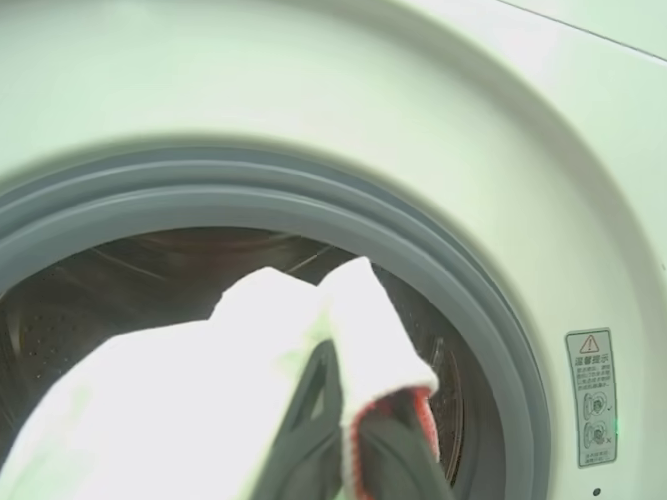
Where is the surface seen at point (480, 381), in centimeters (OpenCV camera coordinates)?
(7.4, 6.6, 23.4)

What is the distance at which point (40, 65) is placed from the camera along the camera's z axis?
176mm

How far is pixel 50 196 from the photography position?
180 millimetres

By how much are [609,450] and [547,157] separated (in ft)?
0.547

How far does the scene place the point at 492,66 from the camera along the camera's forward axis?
0.194 meters

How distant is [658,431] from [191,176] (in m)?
0.269

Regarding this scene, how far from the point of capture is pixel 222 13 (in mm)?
184

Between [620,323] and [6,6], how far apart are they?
28.8 cm

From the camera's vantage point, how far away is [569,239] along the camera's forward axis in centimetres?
22.4

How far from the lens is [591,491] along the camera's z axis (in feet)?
0.819

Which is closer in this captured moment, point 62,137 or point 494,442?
point 62,137

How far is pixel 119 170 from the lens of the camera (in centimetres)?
18.3

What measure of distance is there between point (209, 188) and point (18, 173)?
6.5cm

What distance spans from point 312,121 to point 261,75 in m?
0.024

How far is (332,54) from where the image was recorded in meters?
0.192

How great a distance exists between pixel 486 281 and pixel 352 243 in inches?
2.60

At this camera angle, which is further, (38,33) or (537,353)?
(537,353)

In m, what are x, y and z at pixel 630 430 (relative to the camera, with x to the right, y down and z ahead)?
(0.165, 0.100, 0.249)

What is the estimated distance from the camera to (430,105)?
20.2 centimetres

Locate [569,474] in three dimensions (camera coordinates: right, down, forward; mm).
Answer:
(129, 123, 245)
